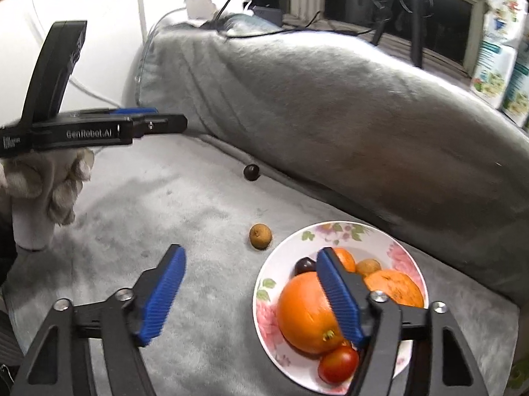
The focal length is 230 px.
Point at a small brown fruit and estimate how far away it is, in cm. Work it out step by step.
Position in the image: (261, 234)
Edges: (260, 223), (260, 249)
Apparent size = 249 - 223 = 26 px
True size ≈ 2.9 cm
Depth = focal length * true size / apparent size = 230 * 2.9 / 26 = 25.7 cm
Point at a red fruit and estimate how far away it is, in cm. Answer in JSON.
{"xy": [337, 366], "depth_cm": 12.2}
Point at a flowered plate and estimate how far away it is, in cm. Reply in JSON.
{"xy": [364, 241], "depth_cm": 22.8}
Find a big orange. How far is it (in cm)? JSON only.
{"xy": [306, 320], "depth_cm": 13.4}
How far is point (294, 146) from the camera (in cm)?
27.9
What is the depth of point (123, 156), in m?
0.39
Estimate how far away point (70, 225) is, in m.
0.27
